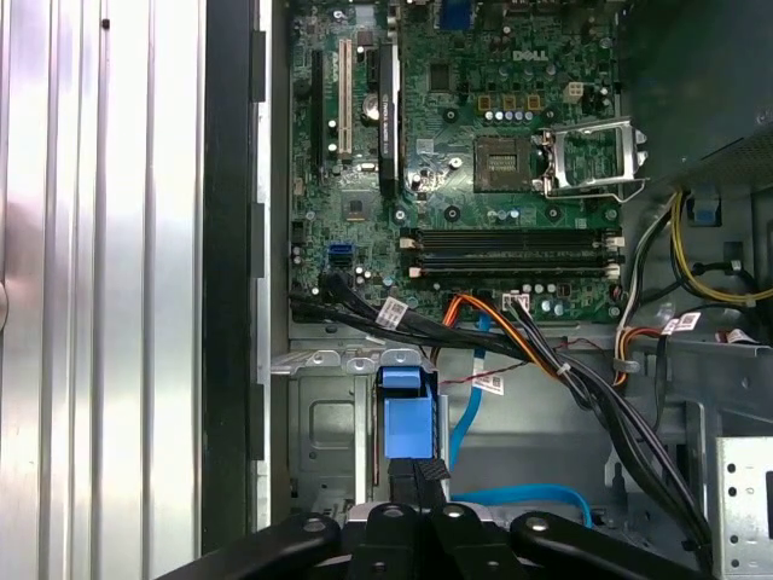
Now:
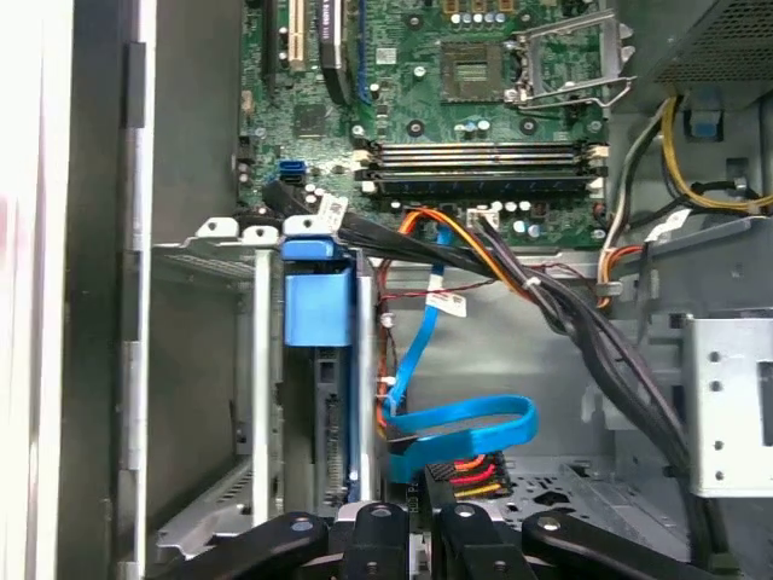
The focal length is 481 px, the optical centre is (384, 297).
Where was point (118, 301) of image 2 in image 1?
[248, 429]
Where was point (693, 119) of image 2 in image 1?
[696, 206]
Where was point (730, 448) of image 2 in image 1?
[743, 542]
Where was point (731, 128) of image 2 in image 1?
[728, 215]
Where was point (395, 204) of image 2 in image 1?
[436, 286]
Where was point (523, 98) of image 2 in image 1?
[548, 188]
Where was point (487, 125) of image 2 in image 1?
[517, 213]
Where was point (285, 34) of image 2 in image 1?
[334, 128]
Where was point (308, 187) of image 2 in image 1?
[357, 270]
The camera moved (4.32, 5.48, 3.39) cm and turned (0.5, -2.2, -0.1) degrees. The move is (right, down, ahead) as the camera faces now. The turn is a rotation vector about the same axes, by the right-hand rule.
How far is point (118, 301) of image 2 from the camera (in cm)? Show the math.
Match in image 1: (248, 429)
Lens distortion: small
Corrected for the turn = (248, 429) rotated by (-0.5, 2.2, 0.1) degrees = (267, 432)
Disparity in x = 267 - 118 = 149 px
Pixels from centre = 267 - 384 = -117 px
Depth = (focal length * move right - pixels from centre * move ahead) / disparity = (481 * 4.32 - (-117) * 3.39) / 149 = (2077.92 - (-396.63)) / 149 = 2474.55 / 149 = 16.6 cm
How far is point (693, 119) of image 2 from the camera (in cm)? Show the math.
Match in image 1: (696, 206)
Lens distortion: small
Corrected for the turn = (696, 206) rotated by (-0.5, 2.2, 0.1) degrees = (723, 209)
Disparity in y = 209 - 119 = 90 px
Pixels from centre = 209 - 297 = -88 px
Depth = (focal length * move down - pixels from centre * move ahead) / disparity = (481 * 5.48 - (-88) * 3.39) / 90 = (2635.88 - (-298.32)) / 90 = 2934.2 / 90 = 32.6 cm
